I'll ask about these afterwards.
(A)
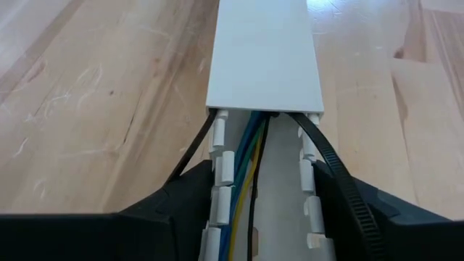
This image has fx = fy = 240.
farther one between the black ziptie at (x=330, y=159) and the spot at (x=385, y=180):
spot at (x=385, y=180)
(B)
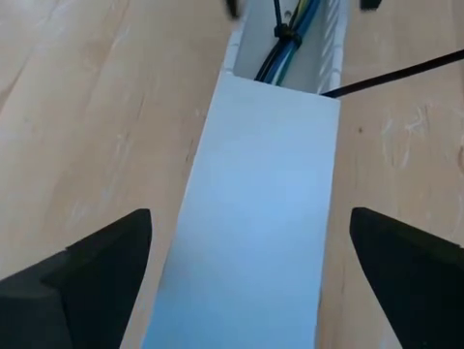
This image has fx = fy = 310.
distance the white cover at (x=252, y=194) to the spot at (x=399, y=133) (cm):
12.1
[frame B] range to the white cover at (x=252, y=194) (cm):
10.5
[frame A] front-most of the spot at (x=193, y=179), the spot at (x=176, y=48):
spot at (x=193, y=179)
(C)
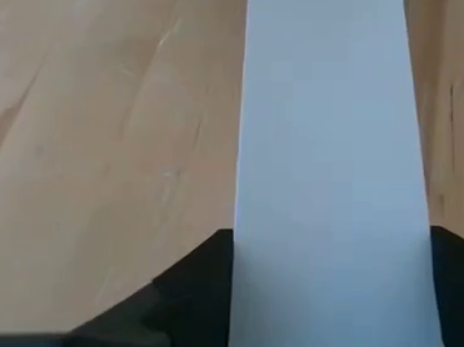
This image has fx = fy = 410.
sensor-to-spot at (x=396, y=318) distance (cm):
8.8
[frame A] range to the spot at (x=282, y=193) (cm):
14.3
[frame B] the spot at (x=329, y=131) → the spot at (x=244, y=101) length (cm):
3.3
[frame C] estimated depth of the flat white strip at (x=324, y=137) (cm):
10.7
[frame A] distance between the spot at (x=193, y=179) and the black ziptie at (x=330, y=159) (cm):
4.8
